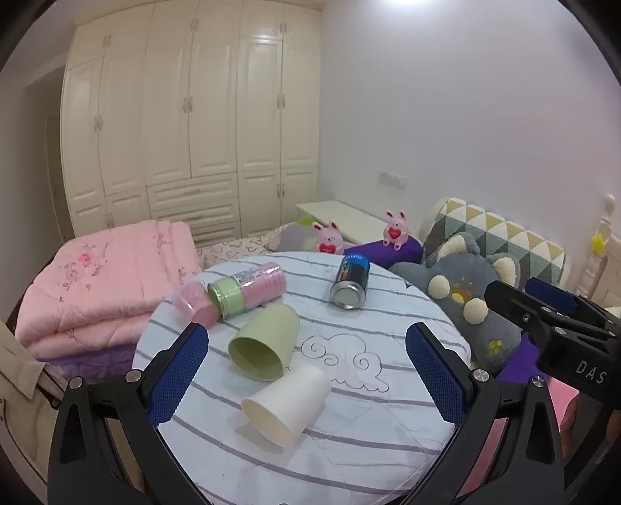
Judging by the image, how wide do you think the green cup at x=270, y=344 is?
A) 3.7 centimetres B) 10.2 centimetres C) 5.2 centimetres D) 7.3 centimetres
D) 7.3 centimetres
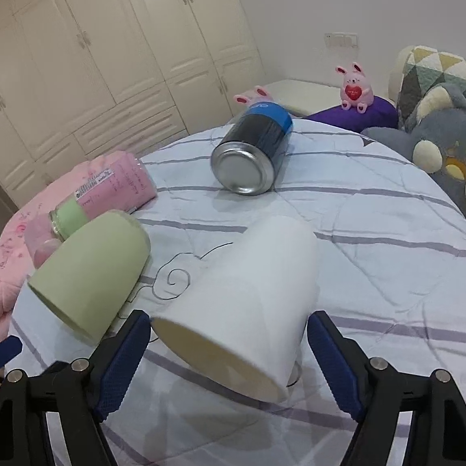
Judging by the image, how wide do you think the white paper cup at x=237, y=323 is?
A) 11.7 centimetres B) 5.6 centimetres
B) 5.6 centimetres
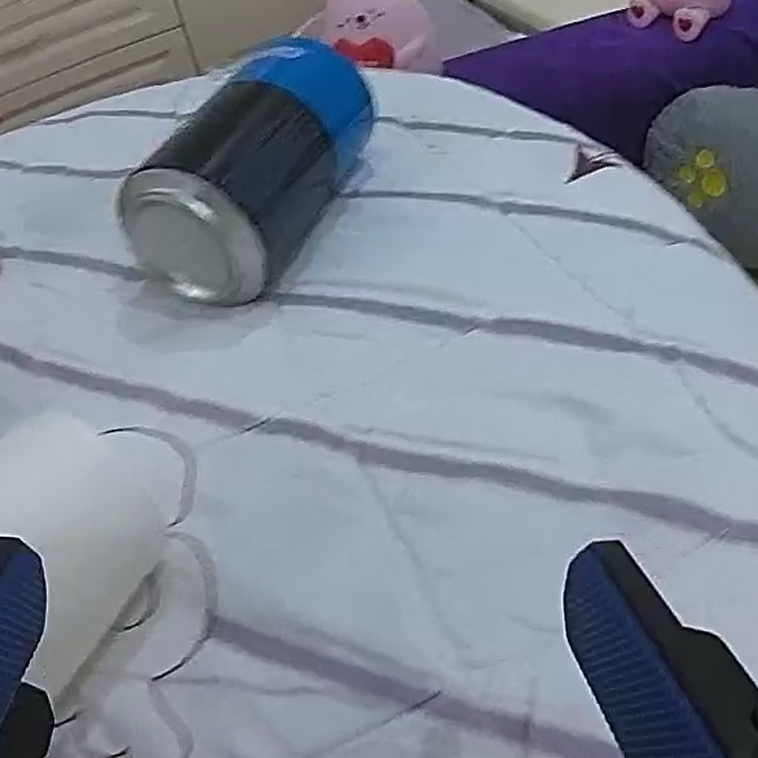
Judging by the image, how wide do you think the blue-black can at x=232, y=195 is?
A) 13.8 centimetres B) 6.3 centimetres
B) 6.3 centimetres
